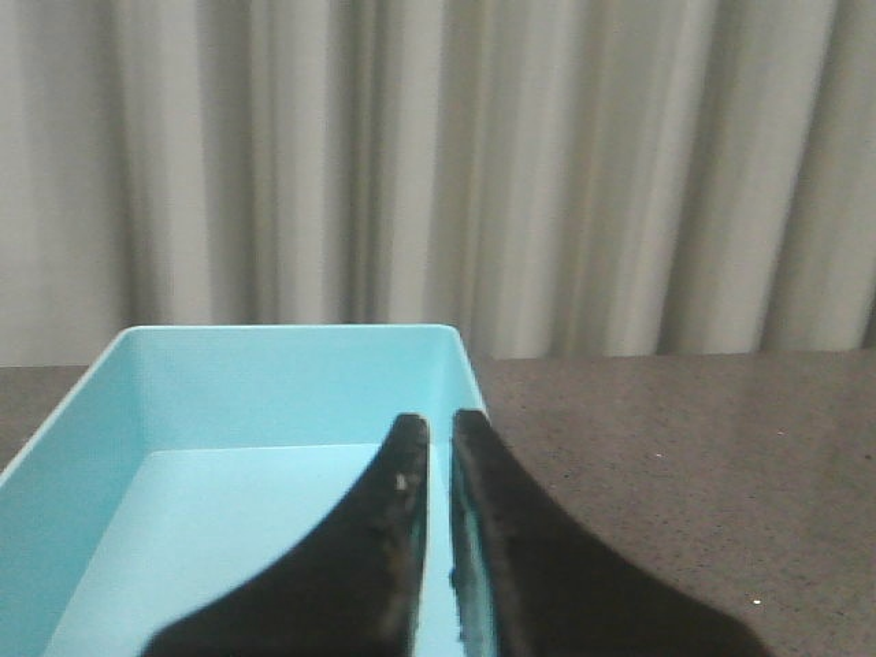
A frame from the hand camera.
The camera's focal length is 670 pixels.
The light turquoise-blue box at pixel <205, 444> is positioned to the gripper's left.
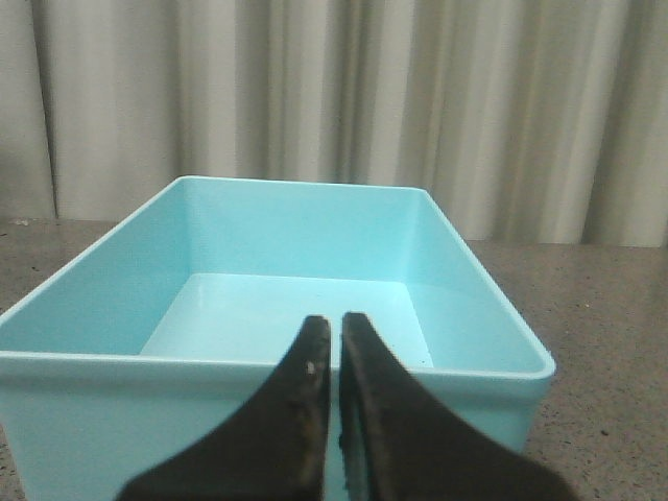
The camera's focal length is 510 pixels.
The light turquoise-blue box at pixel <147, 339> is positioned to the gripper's left.
